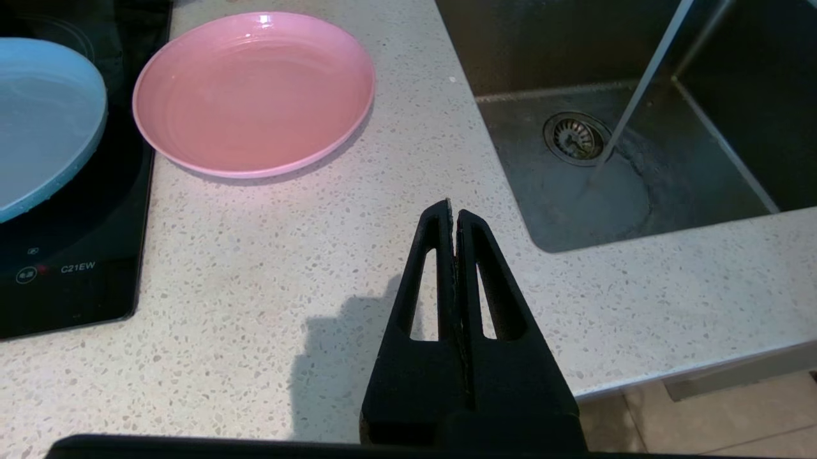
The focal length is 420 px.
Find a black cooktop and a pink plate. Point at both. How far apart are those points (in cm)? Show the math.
Black cooktop: pixel (70, 254), depth ≈ 27.8 cm
Pink plate: pixel (254, 91), depth ≈ 36.5 cm
Offset in the image plane ≈ 16.9 cm
Depth offset = 36.5 - 27.8 = 8.7 cm
Distance = √(offset in the image plane² + depth offset²) = √(16.9² + 8.7²) = 19.0 cm
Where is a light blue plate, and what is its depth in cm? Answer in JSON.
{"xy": [44, 122], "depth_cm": 32.6}
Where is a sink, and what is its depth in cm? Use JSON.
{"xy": [637, 146], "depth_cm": 65.1}
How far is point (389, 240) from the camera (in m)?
0.30
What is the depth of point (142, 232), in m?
0.29
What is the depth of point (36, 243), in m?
0.28
